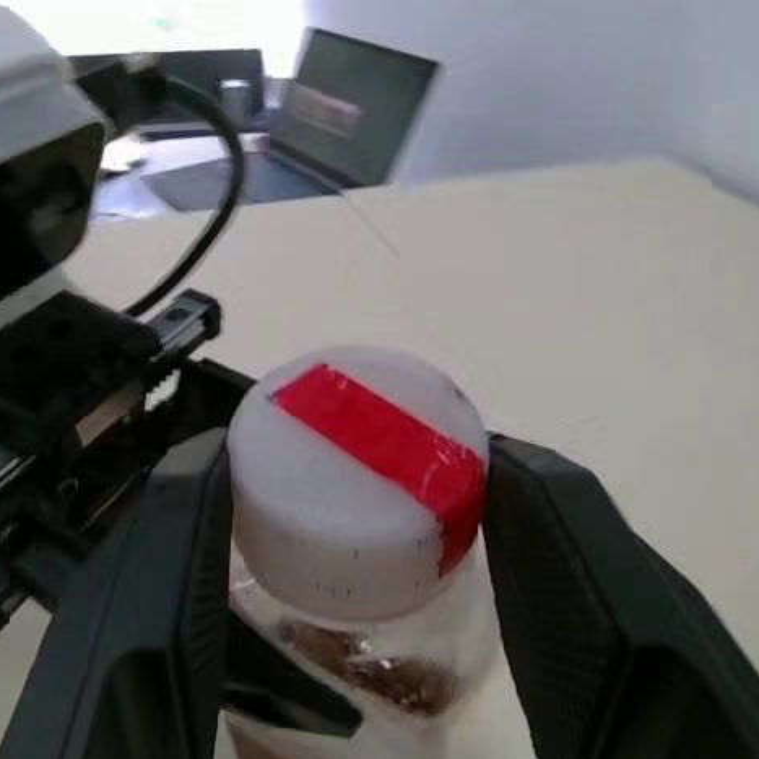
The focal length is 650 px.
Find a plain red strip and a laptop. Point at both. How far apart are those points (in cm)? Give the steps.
Plain red strip: at (434, 467), depth: about 8.8 cm
Laptop: at (345, 117), depth: about 92.6 cm
Gap across the image: about 40.6 cm
Depth gap = 92.6 - 8.8 = 83.8 cm
Straight-line distance = sqrt(gap across the image^2 + depth gap^2) = sqrt(40.6^2 + 83.8^2) = 93.1 cm
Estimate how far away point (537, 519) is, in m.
0.076
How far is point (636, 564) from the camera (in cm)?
6.5
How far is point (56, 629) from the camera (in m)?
0.063
